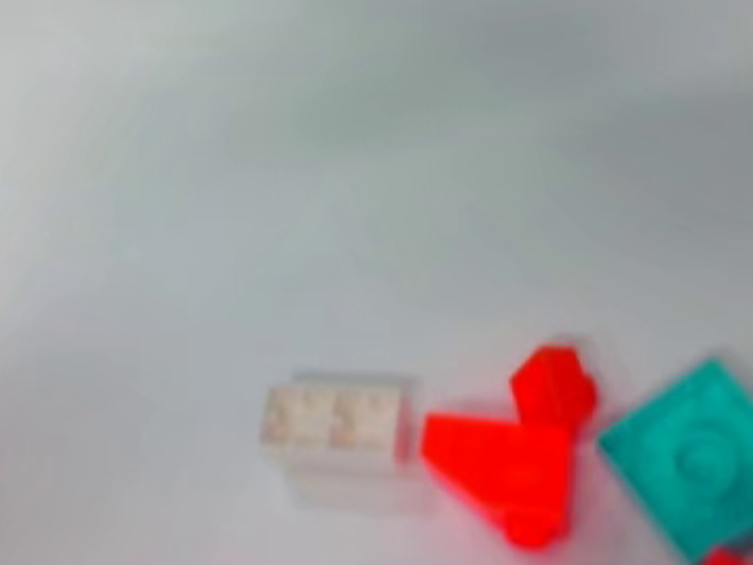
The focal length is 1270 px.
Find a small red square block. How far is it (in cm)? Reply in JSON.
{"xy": [555, 393], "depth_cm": 27.9}
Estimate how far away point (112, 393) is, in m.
0.32
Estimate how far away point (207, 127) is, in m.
0.35
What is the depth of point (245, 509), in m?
0.29
